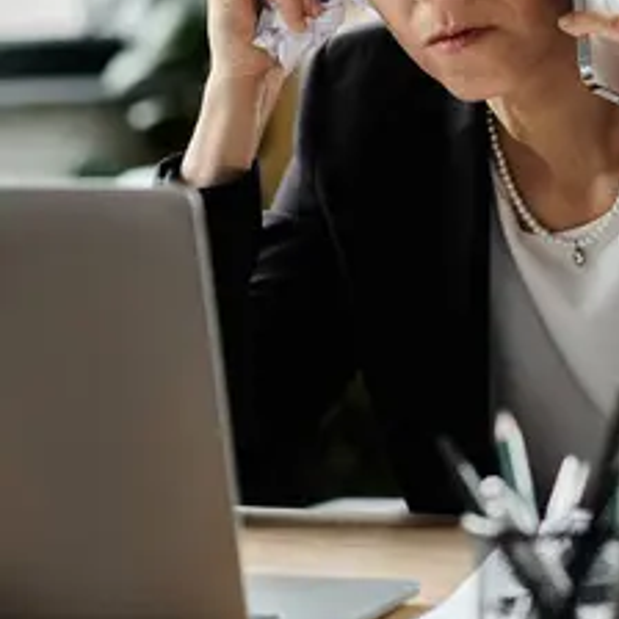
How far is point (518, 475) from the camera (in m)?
1.56
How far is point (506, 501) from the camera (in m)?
1.52
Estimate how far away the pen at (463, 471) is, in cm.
151.3
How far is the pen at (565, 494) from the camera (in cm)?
159.4
